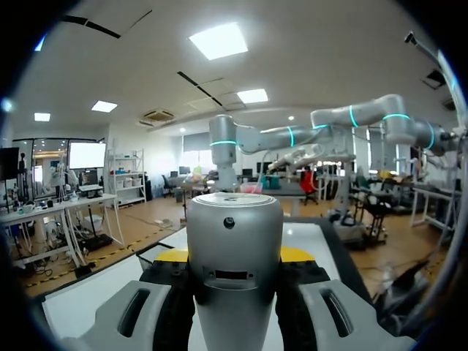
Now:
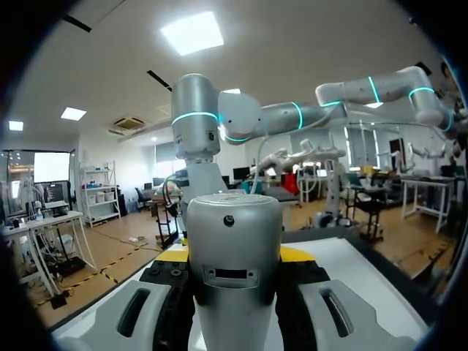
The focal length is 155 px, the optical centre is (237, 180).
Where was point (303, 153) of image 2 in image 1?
[313, 156]
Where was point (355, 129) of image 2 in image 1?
[375, 133]
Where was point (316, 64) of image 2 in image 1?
[335, 69]
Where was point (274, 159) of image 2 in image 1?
[289, 159]
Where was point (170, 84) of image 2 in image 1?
[199, 83]
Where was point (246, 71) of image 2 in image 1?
[269, 74]
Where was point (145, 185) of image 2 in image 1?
[172, 173]
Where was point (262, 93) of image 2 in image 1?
[286, 93]
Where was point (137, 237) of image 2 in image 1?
[163, 219]
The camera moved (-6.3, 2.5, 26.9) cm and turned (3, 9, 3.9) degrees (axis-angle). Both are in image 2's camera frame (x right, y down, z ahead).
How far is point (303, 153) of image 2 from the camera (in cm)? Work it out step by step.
In image 1: (313, 156)
Lens distortion: too large to triangulate
Estimated depth ≈ 128.4 cm
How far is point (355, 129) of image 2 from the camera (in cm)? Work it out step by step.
In image 1: (375, 133)
Lens distortion: too large to triangulate
Estimated depth ≈ 359.9 cm
